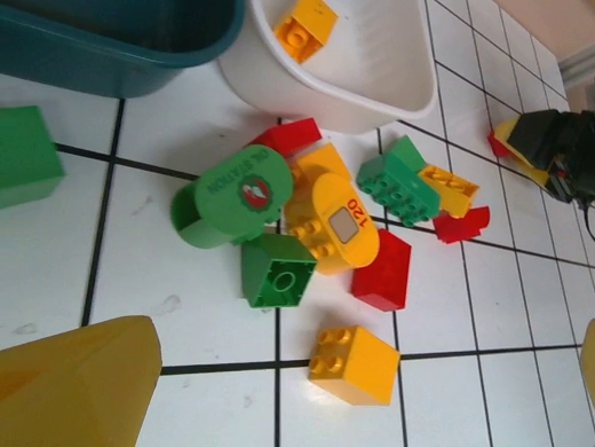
[request] Should a gripper that must stay clear of the green plastic brick at pixel <31, 169> avoid moving left from the green lego brick at pixel <278, 266>, as seen by the camera?
[reply] Yes
[request] To narrow the gap between the green plastic brick at pixel <31, 169> and the green lego brick at pixel <278, 266> by nudging only the green lego brick at pixel <278, 266>, which side of the green lego brick at pixel <278, 266> do you touch, right or left, in the camera's view?
[reply] Right
